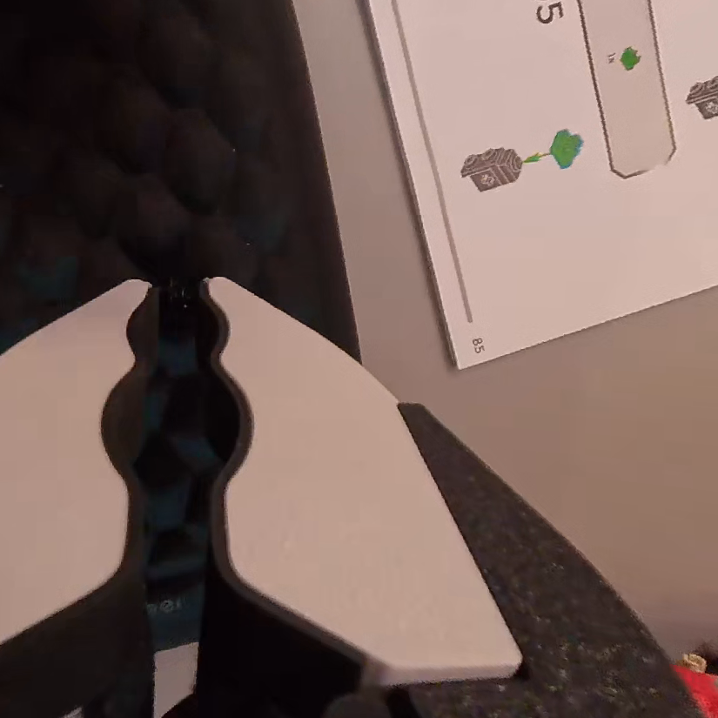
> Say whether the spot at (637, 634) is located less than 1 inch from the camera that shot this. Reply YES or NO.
NO.
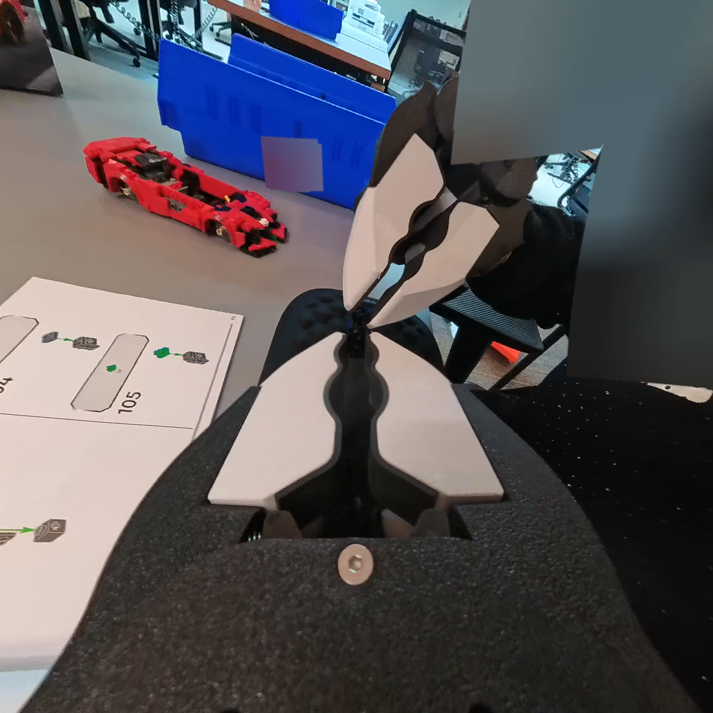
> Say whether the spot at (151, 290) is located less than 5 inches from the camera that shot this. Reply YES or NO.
NO.
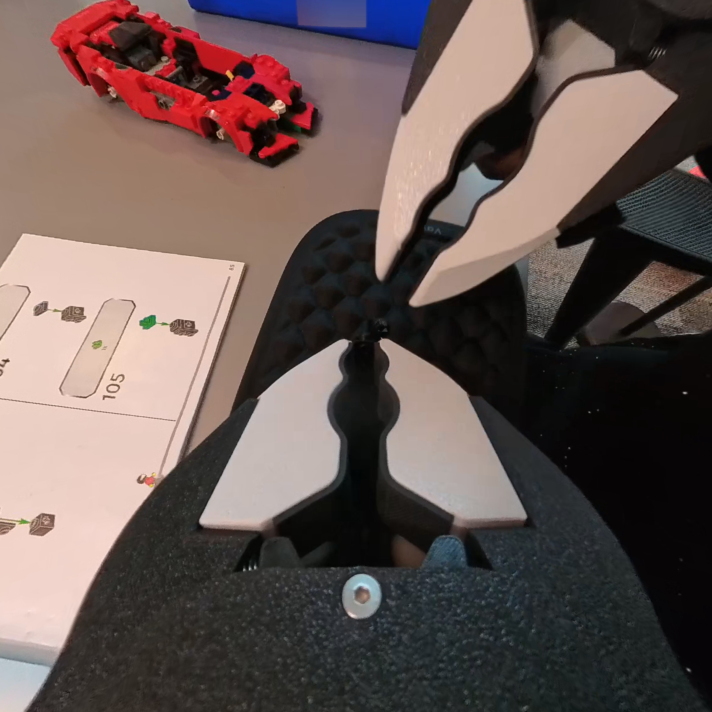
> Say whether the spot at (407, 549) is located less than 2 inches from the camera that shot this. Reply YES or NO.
NO.
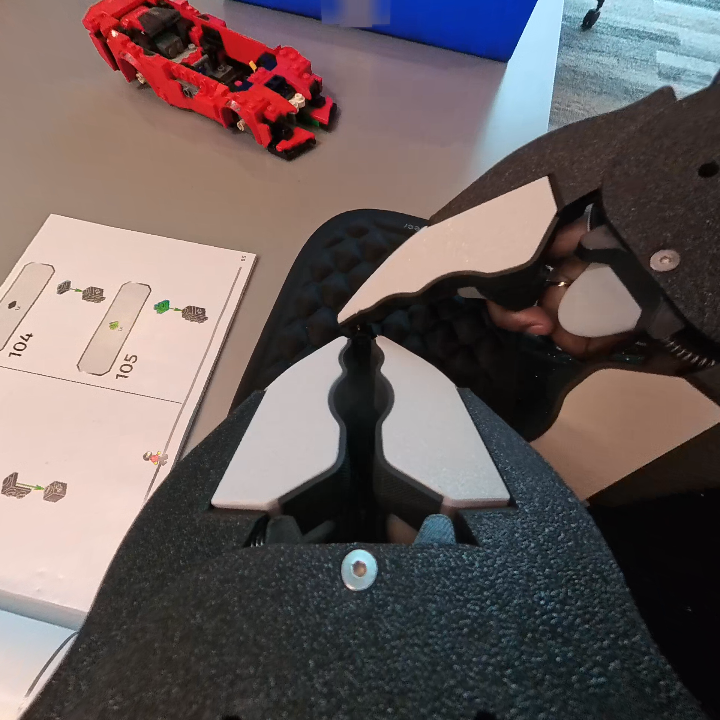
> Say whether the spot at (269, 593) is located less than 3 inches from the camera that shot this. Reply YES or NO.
YES.
